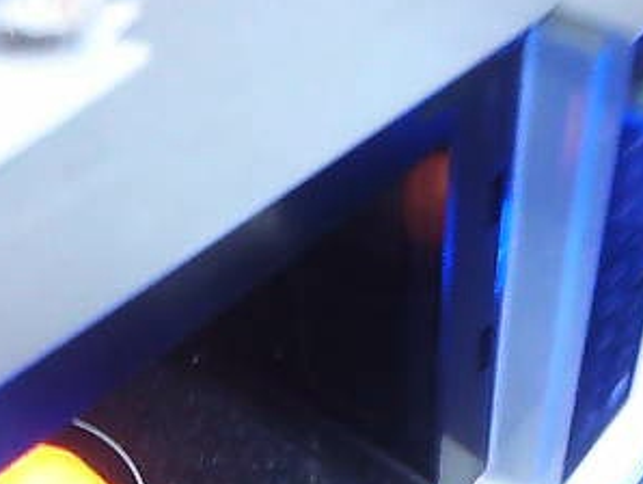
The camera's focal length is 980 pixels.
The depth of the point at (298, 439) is 18.0 inches.
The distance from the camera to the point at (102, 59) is 11.6 inches.
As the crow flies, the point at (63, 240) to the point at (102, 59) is 3.2 inches.
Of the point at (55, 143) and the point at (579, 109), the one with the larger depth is the point at (579, 109).
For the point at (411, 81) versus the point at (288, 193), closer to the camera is the point at (288, 193).
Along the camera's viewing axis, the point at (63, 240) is 9.2 inches out.
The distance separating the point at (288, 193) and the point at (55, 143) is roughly 2.5 inches.
